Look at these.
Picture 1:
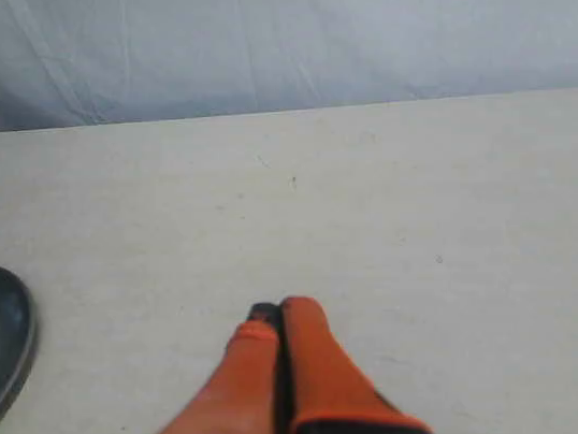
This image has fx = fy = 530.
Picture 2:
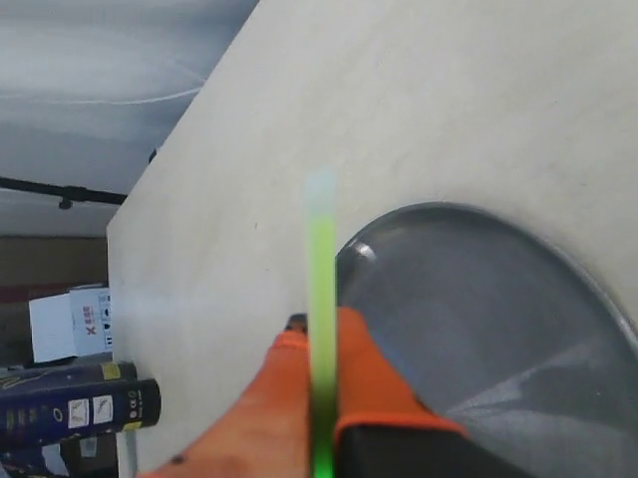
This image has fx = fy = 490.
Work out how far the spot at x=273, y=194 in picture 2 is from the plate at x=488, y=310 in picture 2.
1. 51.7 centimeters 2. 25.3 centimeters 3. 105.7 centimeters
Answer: 2.
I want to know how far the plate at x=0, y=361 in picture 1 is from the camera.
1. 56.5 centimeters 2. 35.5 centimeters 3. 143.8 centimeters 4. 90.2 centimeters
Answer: 2.
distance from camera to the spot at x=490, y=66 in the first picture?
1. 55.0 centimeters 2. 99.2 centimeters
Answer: 1.
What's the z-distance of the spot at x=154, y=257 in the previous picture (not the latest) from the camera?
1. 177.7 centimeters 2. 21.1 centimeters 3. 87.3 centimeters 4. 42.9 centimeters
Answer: 4.
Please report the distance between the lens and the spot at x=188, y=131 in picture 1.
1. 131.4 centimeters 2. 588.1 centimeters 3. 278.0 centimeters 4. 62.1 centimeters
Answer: 4.
